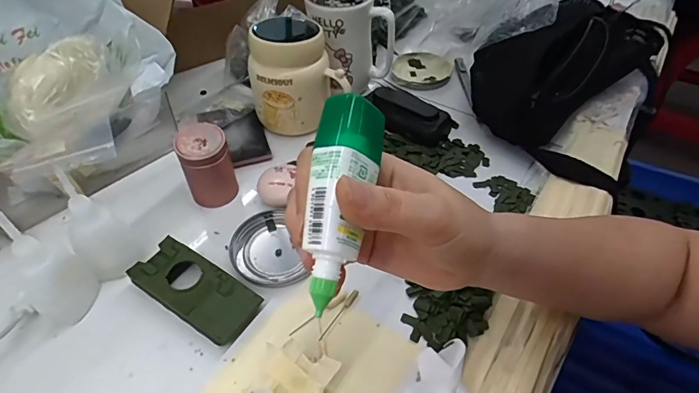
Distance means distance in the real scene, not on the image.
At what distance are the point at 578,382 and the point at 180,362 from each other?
72.8cm

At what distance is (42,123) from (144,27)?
14.2 centimetres

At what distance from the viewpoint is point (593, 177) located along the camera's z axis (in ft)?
1.486

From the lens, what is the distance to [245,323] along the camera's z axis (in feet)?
1.100

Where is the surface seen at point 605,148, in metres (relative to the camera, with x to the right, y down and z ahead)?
(0.279, -0.052, 0.476)

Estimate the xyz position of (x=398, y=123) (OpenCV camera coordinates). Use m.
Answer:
(0.055, -0.082, 0.487)

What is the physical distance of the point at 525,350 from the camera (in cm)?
32.3

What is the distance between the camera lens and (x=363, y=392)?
11.97 inches

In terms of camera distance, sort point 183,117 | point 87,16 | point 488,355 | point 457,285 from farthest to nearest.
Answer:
point 183,117, point 87,16, point 488,355, point 457,285

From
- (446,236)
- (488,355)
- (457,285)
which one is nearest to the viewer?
(446,236)

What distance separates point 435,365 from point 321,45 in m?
0.323

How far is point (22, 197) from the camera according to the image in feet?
1.394

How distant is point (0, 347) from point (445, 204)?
0.345m

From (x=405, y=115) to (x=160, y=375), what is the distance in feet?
1.115

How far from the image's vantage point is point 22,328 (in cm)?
33.6

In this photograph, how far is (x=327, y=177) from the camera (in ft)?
0.631

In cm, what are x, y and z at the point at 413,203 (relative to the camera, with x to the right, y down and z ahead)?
(2.9, 0.3, 19.7)

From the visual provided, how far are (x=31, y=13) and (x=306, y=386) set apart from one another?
1.419 feet

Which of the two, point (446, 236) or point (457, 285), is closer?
point (446, 236)

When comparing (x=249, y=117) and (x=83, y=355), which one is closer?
(x=83, y=355)

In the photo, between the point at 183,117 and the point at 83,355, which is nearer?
the point at 83,355

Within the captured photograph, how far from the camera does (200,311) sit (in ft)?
1.092

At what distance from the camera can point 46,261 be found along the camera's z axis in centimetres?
31.0
